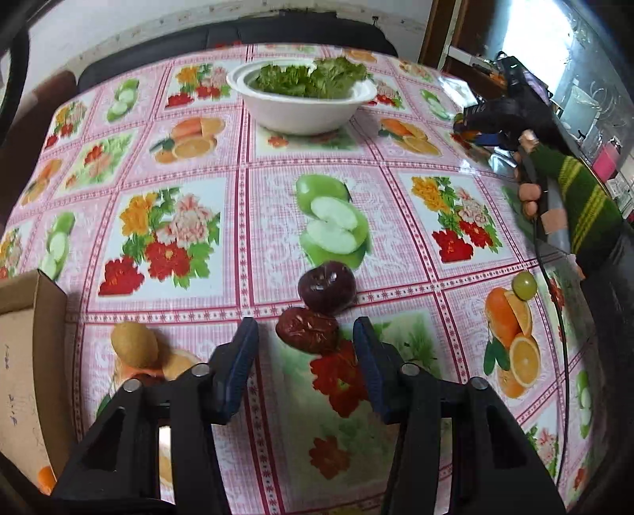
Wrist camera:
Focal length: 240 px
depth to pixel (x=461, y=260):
161 millimetres
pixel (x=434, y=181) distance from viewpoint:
205 millimetres
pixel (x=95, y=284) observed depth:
126 millimetres
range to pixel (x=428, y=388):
65 millimetres
